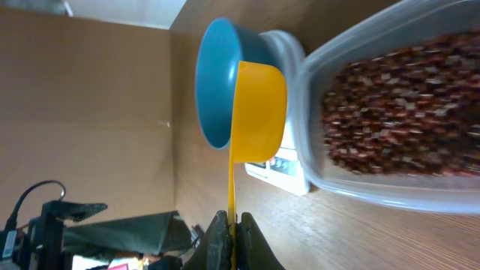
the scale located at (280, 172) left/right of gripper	right
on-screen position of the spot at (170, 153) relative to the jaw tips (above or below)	above
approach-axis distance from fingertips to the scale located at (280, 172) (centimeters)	21.9
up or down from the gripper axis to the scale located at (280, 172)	down
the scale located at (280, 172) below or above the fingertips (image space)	above
